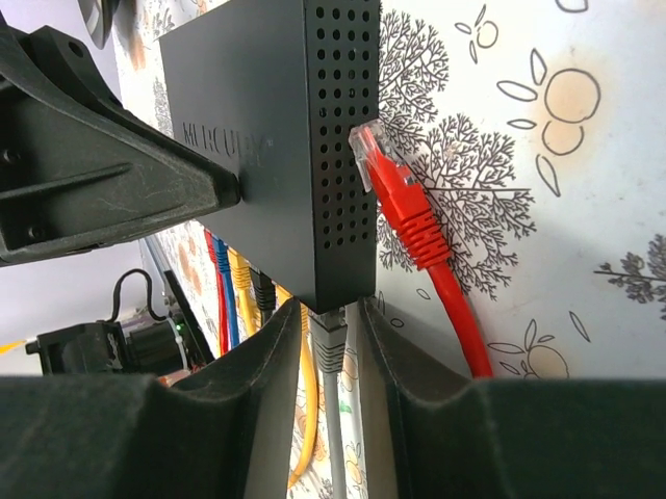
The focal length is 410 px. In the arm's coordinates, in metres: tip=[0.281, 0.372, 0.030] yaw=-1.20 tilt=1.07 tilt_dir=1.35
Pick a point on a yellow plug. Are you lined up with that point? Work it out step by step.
Yellow plug: pixel (236, 272)
Spot straight below the gripper: (329, 306)
Offset right in the picture ≈ -0.090 m
Offset up in the picture ≈ -0.018 m, ignoring height (the point only appears above the landing spot because of the viewpoint)
Picture right, in the arm's axes = (cos(yaw), sin(yaw)) = (cos(-1.20), sin(-1.20)) = (0.362, -0.932)
Picture up, in the arm's axes = (-sin(yaw), cos(yaw)) = (0.932, 0.362)
Move = offset right · picture right + offset up · picture up = -0.090 · (0.362, -0.932) + (-0.018) · (0.932, 0.362) = (-0.049, 0.077) m
Goal = tip + move = (0.281, 0.372) + (-0.049, 0.077) = (0.232, 0.449) m
Distance to move = √((-0.049)² + 0.077²) = 0.091 m
Lined up (within 0.02 m)? 0.091 ≥ 0.02, so no
